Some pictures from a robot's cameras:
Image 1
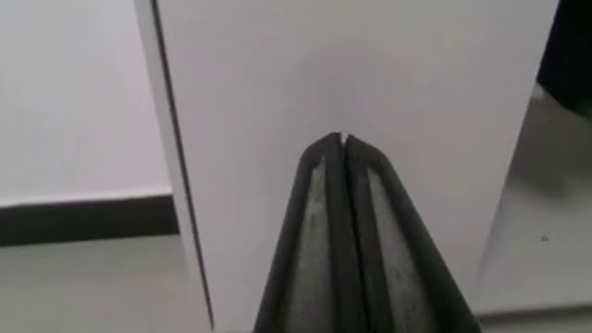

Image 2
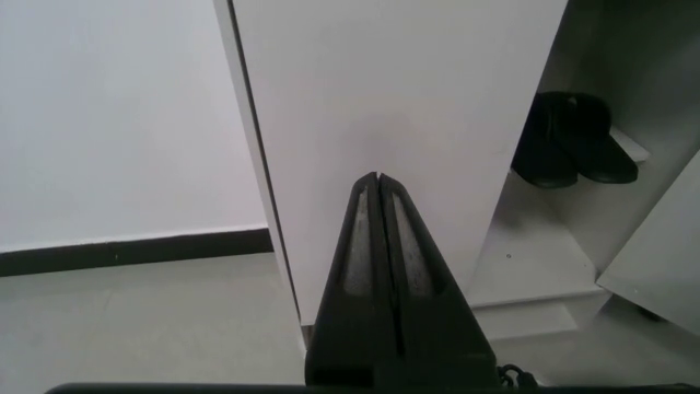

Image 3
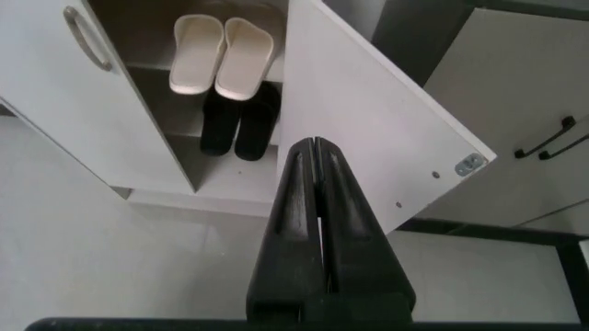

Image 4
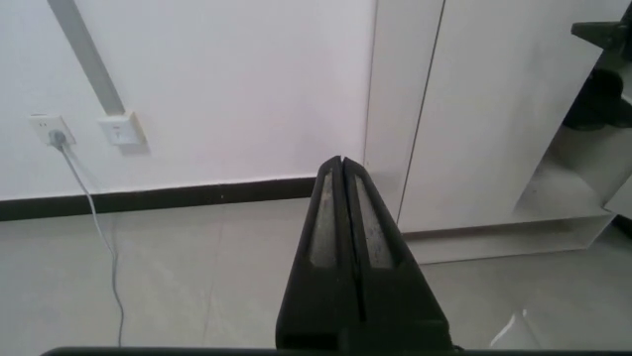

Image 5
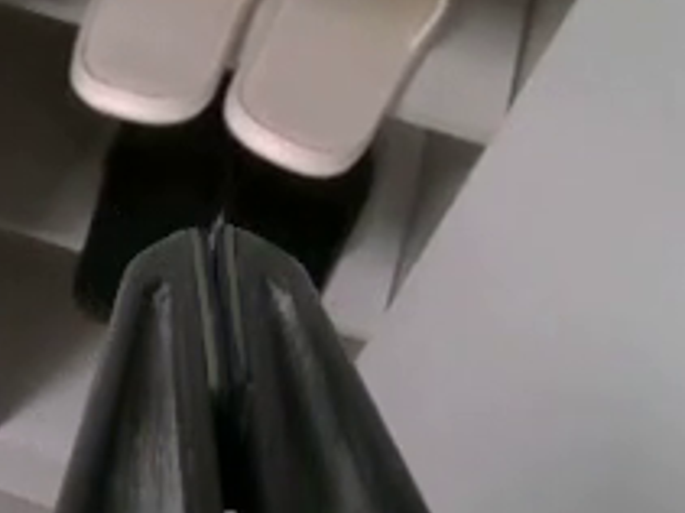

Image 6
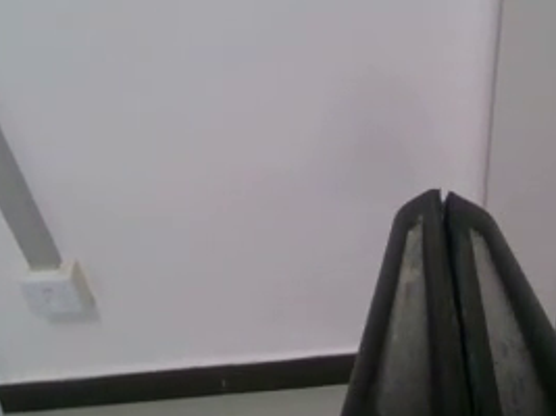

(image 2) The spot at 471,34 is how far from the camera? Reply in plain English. Its depth is about 257 mm.
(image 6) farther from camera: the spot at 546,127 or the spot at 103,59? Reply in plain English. The spot at 103,59.
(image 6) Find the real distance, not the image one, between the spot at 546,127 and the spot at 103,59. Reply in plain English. I'd say 436 mm.
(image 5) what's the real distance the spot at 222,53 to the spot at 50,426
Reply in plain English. About 449 mm.
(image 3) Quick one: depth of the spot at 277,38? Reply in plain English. The camera is 561 mm from the spot at 277,38.
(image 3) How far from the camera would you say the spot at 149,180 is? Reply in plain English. The depth is 891 mm.
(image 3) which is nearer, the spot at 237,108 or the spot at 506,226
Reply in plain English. Should be the spot at 237,108.
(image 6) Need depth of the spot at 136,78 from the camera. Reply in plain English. Approximately 737 mm.
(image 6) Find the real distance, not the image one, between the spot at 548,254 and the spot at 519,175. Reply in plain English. roughly 102 mm
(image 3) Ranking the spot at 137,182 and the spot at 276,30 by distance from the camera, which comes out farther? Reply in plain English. Farther: the spot at 137,182
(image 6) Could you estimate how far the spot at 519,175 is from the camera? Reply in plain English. Looks like 636 mm.
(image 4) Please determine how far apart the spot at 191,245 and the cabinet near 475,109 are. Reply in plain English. About 682 mm apart.
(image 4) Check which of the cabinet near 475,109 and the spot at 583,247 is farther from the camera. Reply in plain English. Probably the spot at 583,247.
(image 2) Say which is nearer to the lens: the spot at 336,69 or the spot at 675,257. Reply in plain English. The spot at 336,69, I think.
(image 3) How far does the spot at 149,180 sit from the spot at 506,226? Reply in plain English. Best guess: 1110 mm.
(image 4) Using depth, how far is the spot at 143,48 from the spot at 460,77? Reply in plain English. About 561 mm, straight-line.
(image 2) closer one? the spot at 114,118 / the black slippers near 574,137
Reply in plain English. the black slippers near 574,137
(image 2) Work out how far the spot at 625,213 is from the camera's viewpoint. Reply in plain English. About 487 mm.
